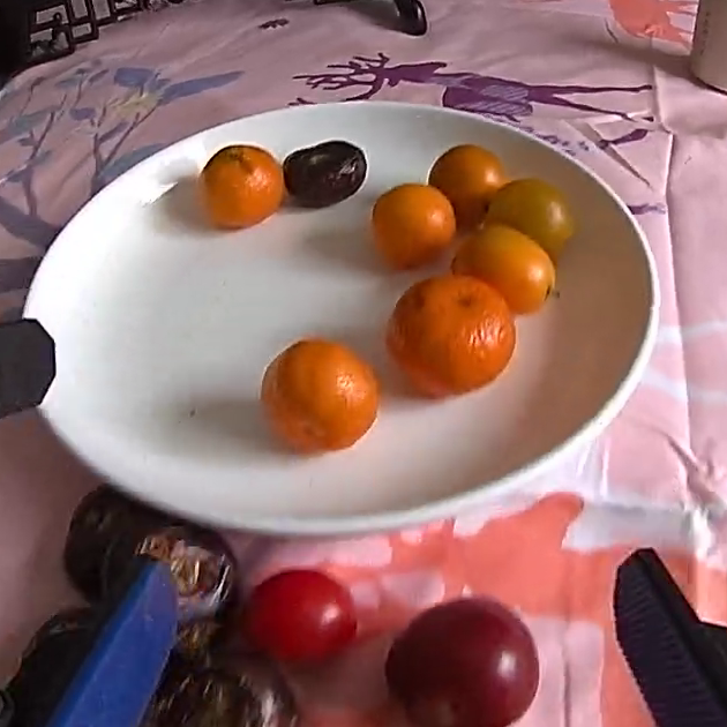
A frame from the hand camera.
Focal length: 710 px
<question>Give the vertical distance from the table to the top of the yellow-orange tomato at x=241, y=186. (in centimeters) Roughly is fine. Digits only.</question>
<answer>4</answer>
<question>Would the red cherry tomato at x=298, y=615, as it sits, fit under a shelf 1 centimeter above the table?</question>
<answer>no</answer>
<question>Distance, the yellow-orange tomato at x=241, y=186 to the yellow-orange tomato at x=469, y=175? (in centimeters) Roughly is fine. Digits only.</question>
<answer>10</answer>
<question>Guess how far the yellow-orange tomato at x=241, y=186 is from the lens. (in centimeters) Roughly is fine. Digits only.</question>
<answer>31</answer>
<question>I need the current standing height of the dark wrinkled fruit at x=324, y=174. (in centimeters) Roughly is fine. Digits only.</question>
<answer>3</answer>
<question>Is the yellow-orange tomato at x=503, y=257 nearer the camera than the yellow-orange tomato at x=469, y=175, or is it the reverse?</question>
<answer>yellow-orange tomato at x=503, y=257</answer>
